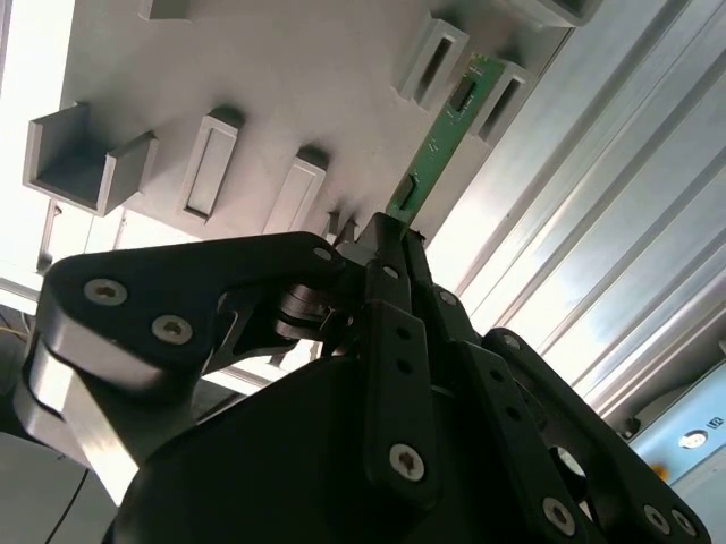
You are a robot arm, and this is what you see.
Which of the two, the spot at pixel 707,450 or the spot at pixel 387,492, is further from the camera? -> The spot at pixel 707,450 is deeper.
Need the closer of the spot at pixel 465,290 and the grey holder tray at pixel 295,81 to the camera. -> That's the grey holder tray at pixel 295,81.
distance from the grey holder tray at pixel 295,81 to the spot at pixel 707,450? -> Roughly 354 mm.
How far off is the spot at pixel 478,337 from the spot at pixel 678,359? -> Roughly 274 mm in a straight line.
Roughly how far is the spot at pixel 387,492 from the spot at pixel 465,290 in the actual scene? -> 235 mm
